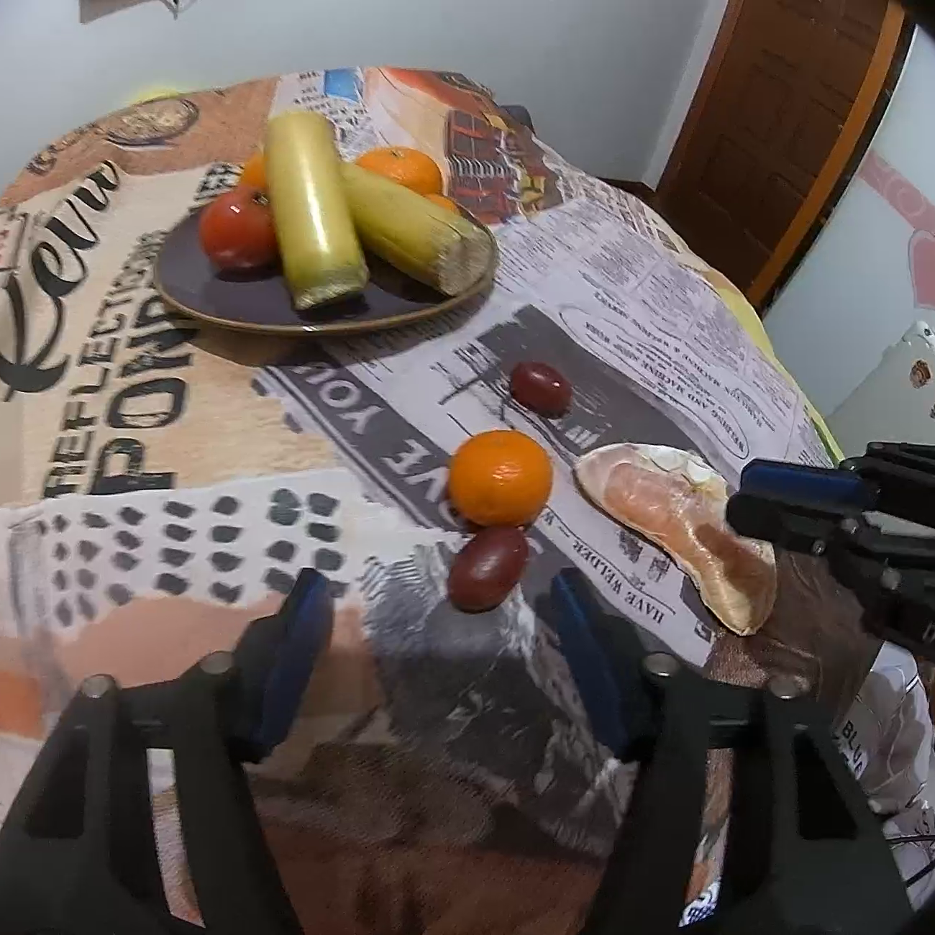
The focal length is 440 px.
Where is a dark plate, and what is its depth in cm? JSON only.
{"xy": [234, 300], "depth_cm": 18.6}
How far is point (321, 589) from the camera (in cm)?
10.9
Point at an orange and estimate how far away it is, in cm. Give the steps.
Location: (498, 475)
Edges: (449, 478), (552, 478)
Span in pixels = 552 - 449 = 103 px
Real span ≈ 3.3 cm
Distance from the camera = focal length · real span / span in pixels = 440 · 3.3 / 103 = 14.1 cm
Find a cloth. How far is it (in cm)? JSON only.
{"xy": [99, 482], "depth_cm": 13.7}
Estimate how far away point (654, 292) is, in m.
0.265
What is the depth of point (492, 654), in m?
0.125
